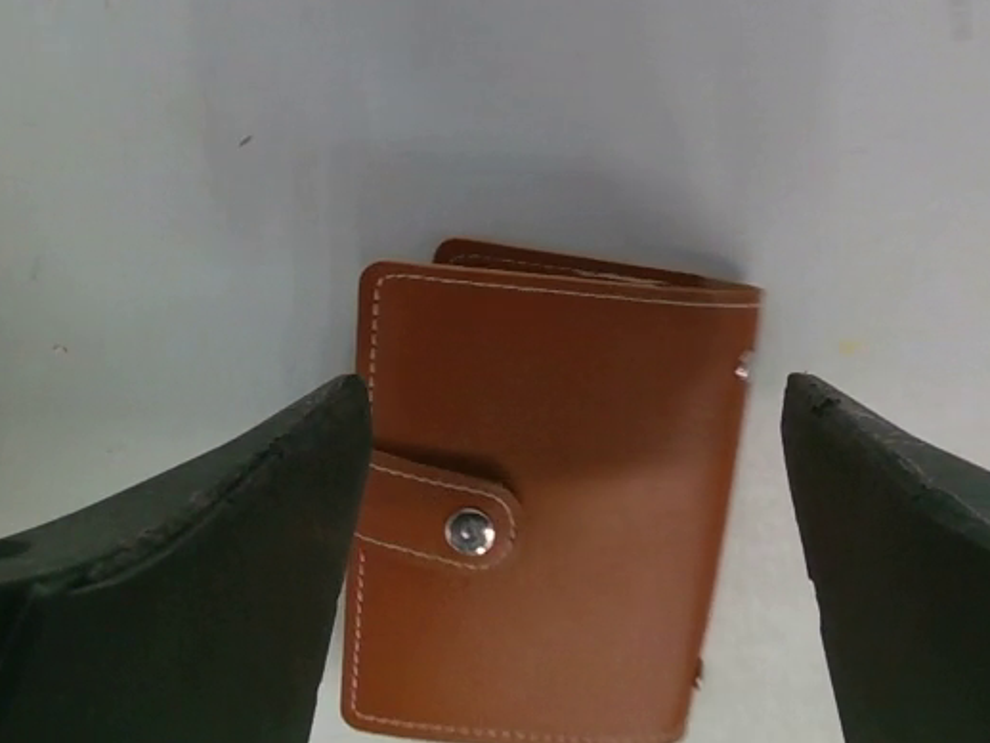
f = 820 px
the card holder at (553, 363) forward offset from fingertips along the gripper's pointing direction (mm): 13
end effector lateral offset to the card holder at (553, 363) (mm; use signs: + is right): -4
